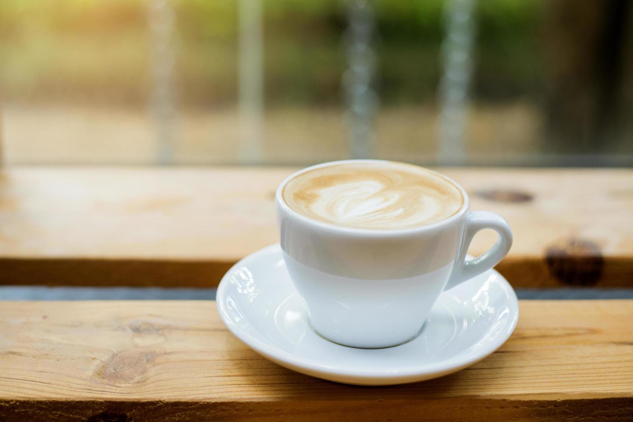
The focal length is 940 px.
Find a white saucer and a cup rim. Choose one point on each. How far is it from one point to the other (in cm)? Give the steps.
White saucer: pixel (315, 355), depth ≈ 46.4 cm
Cup rim: pixel (358, 229), depth ≈ 44.4 cm
Gap in the image plane ≈ 6.6 cm
Depth gap = 46.4 - 44.4 = 2.0 cm
Total distance = √(gap in the image plane² + depth gap²) = √(6.6² + 2.0²) = 6.9 cm
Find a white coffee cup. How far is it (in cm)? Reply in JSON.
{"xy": [381, 270], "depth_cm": 45.1}
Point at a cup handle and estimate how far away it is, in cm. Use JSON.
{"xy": [487, 257], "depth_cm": 49.1}
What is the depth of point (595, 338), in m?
0.50
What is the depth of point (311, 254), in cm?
45.9
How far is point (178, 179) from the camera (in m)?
0.71
